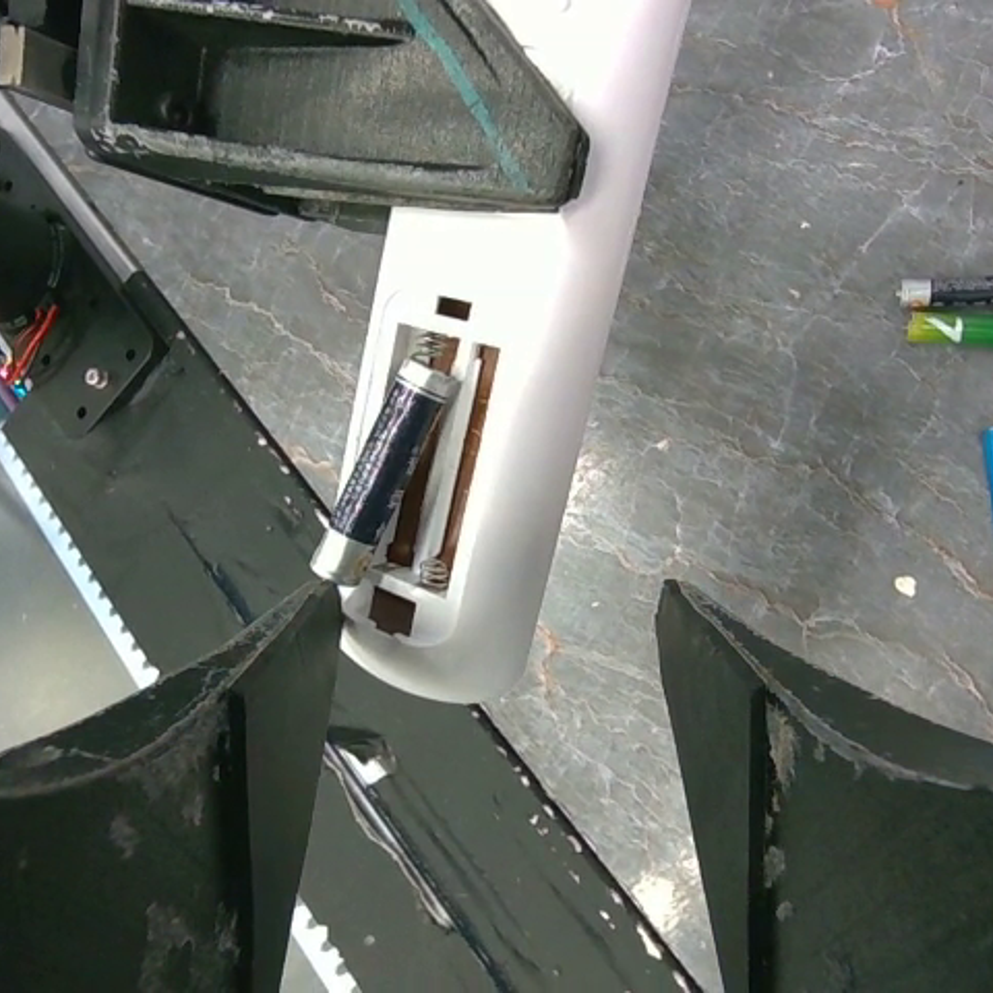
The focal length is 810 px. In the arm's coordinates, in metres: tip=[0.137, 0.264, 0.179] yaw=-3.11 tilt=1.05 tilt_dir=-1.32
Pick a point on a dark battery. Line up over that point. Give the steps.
Dark battery: pixel (420, 392)
Going straight down, the gripper lands at: (495, 596)
Offset right in the picture ~ -0.007 m
Offset up in the picture ~ 0.035 m
Picture right, in the arm's axes = (cos(yaw), sin(yaw)) = (cos(-3.11), sin(-3.11)) = (-1.000, -0.032)
Picture up, in the arm's axes = (-sin(yaw), cos(yaw)) = (0.032, -1.000)
Move = offset right * picture right + offset up * picture up = -0.007 * (-1.000, -0.032) + 0.035 * (0.032, -1.000) = (0.008, -0.035) m
Goal = tip + move = (0.137, 0.264) + (0.008, -0.035) = (0.145, 0.229) m
Distance to move = sqrt(0.008**2 + (-0.035)**2) = 0.036 m
Lined up to begin with (within 0.02 m)? 0.036 >= 0.02, so no
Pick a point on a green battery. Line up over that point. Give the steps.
Green battery: pixel (931, 329)
Going straight down, the gripper lands at: (495, 596)
Offset right in the picture ~ 0.099 m
Offset up in the picture ~ 0.089 m
Picture right, in the arm's axes = (cos(yaw), sin(yaw)) = (cos(-3.11), sin(-3.11)) = (-1.000, -0.032)
Picture up, in the arm's axes = (-sin(yaw), cos(yaw)) = (0.032, -1.000)
Move = offset right * picture right + offset up * picture up = 0.099 * (-1.000, -0.032) + 0.089 * (0.032, -1.000) = (-0.096, -0.092) m
Goal = tip + move = (0.137, 0.264) + (-0.096, -0.092) = (0.041, 0.172) m
Distance to move = sqrt((-0.096)**2 + (-0.092)**2) = 0.133 m
Lined up to begin with (within 0.02 m)? 0.133 >= 0.02, so no
